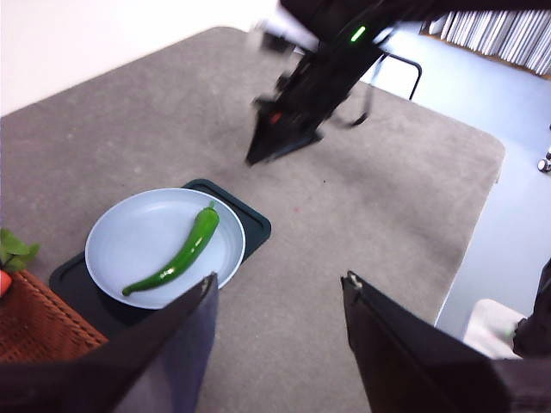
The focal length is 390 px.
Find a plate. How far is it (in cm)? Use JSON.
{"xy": [139, 236], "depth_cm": 55.4}
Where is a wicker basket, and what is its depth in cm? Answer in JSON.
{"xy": [40, 329], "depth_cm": 43.2}
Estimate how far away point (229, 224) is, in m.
0.583
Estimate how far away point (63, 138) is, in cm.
67.7
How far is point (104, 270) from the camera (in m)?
0.506
